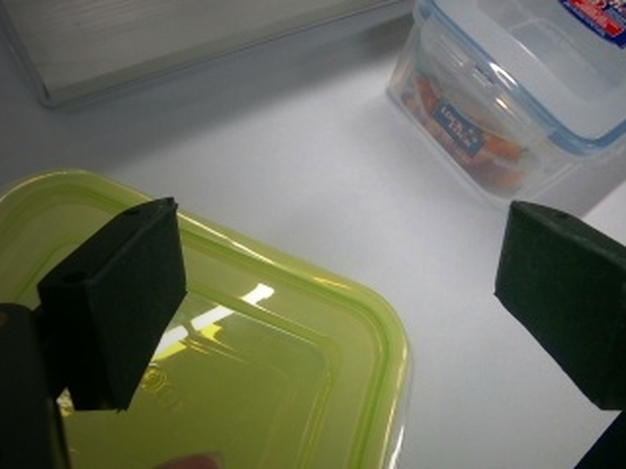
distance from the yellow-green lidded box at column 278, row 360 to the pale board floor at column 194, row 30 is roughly 194 millimeters
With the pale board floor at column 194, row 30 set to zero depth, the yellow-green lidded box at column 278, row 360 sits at -67 millimeters.
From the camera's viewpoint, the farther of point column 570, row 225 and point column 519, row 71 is point column 519, row 71.
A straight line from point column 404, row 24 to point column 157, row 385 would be 289 millimeters long.
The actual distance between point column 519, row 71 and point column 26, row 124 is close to 242 millimeters.
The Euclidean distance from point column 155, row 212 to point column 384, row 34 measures 264 millimeters.
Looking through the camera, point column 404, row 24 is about 312 millimeters away.
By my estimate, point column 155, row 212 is 93 millimeters from the camera.
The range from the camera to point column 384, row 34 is 301 millimeters.
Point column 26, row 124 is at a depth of 212 millimeters.
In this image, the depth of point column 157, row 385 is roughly 168 millimeters.
